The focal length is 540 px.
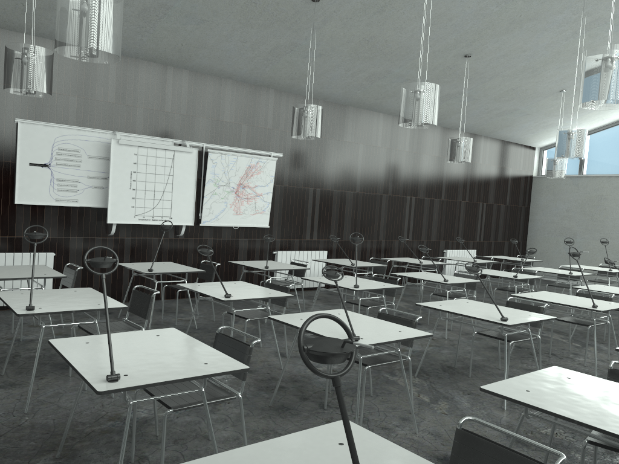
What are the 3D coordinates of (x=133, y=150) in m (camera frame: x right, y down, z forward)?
(-2.27, -1.05, 6.91)

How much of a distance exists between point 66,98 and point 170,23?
1.58m

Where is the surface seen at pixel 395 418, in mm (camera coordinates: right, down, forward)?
(600, 1302, 3732)

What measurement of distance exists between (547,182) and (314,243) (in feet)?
23.2

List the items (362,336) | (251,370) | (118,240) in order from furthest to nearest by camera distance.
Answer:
(118,240) > (251,370) > (362,336)

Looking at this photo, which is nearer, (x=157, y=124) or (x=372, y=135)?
(x=157, y=124)

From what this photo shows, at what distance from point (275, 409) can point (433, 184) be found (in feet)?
26.5

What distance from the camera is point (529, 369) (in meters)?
5.13

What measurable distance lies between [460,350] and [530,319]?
165 centimetres

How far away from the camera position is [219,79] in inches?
310

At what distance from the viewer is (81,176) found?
671cm

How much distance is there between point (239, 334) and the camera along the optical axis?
585 cm

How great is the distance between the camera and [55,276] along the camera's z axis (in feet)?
16.3

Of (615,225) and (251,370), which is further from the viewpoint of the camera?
(615,225)

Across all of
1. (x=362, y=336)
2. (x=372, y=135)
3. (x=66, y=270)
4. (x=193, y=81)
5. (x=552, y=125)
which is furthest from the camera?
(x=552, y=125)

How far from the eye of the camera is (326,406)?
3882 mm

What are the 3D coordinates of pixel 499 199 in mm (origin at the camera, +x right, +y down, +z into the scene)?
(4432, -756, 12538)

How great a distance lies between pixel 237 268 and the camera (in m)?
8.28

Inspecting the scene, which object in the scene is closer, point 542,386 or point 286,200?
point 542,386

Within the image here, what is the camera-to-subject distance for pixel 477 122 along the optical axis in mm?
11110

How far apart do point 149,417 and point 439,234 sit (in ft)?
28.5

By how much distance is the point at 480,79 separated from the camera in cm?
904

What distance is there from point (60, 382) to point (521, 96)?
29.9 ft
